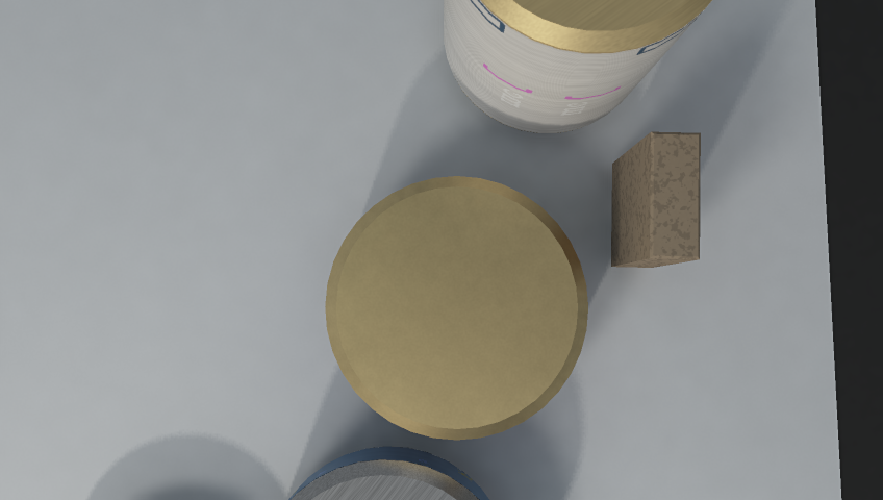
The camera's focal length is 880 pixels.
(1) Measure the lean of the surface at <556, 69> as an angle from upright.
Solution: 0 degrees
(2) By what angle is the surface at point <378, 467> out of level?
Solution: 45 degrees
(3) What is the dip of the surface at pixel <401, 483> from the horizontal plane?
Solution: 0 degrees
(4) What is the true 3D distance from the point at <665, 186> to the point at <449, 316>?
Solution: 3.1 inches
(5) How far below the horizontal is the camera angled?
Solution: 87 degrees
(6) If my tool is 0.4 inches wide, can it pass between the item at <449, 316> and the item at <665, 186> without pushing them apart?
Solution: Yes
